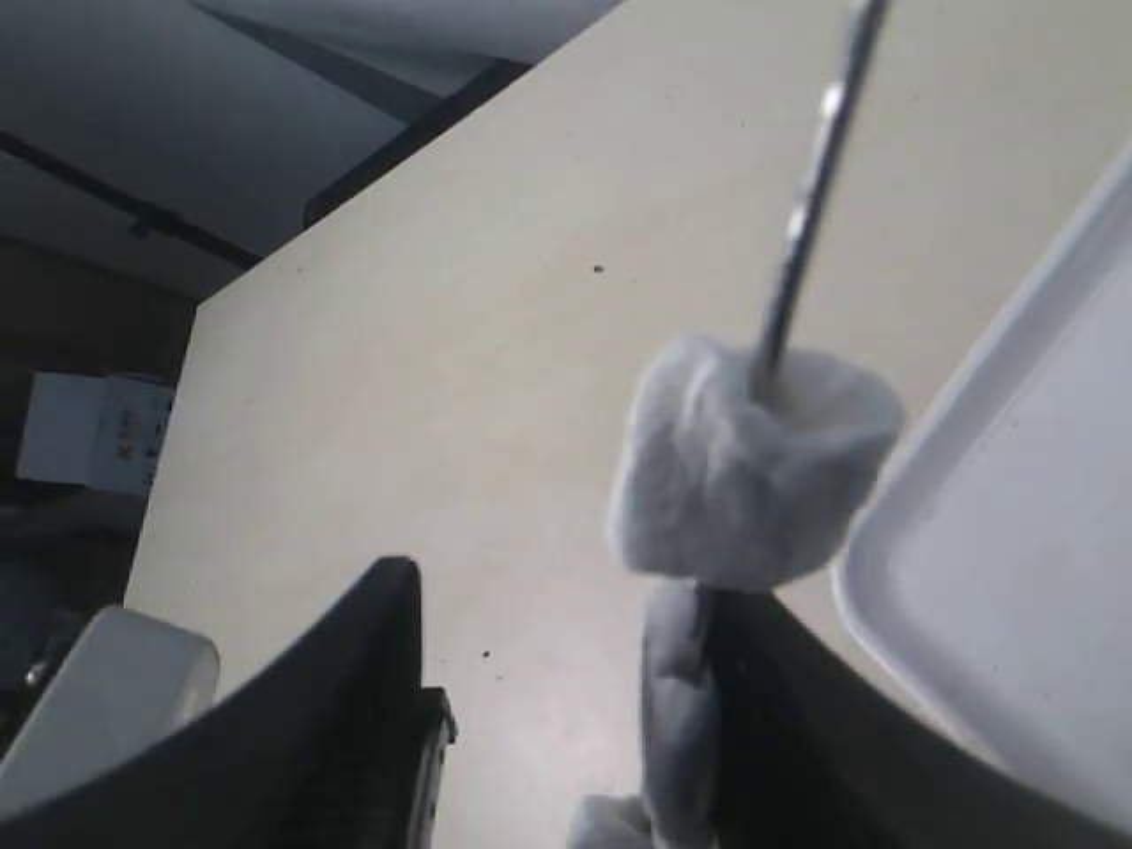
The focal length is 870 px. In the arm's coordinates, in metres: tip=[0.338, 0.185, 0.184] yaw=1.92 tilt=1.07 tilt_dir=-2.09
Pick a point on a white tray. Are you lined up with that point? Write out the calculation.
White tray: pixel (984, 573)
Where the gripper would land if it went straight down: (1100, 683)
Offset right in the picture ≈ -0.027 m
Offset up in the picture ≈ 0.033 m
Picture right, in the arm's axes = (cos(yaw), sin(yaw)) = (cos(1.92), sin(1.92)) = (-0.342, 0.940)
Picture up, in the arm's axes = (-sin(yaw), cos(yaw)) = (-0.940, -0.342)
Move = offset right × picture right + offset up × picture up = -0.027 × (-0.342, 0.940) + 0.033 × (-0.940, -0.342) = (-0.022, -0.037) m
New position = tip + move = (0.338, 0.185) + (-0.022, -0.037) = (0.316, 0.148) m
Length of the move = √((-0.022)² + (-0.037)²) = 0.043 m
Lined up (within 0.02 m)? 0.043 ≥ 0.02, so no
